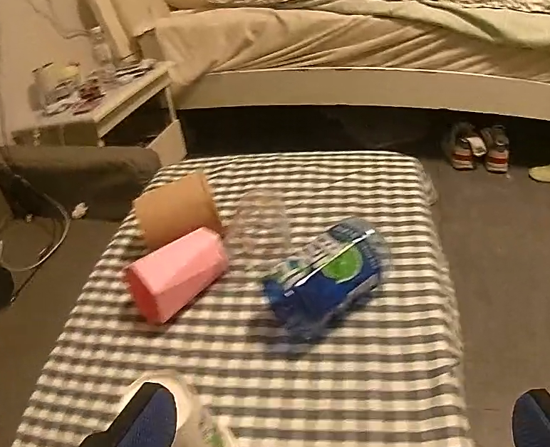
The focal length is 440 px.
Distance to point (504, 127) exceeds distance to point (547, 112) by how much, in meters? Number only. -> 0.2
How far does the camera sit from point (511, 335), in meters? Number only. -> 0.9
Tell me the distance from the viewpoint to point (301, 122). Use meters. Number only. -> 1.9
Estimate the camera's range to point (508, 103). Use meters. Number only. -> 1.3
